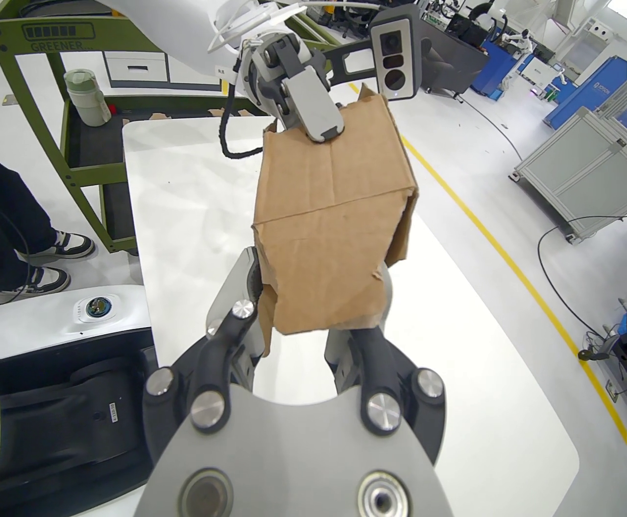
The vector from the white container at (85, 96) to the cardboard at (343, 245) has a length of 876 mm.
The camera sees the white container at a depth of 588 mm.
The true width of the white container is 79 mm.
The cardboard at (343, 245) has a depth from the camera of 94 mm.
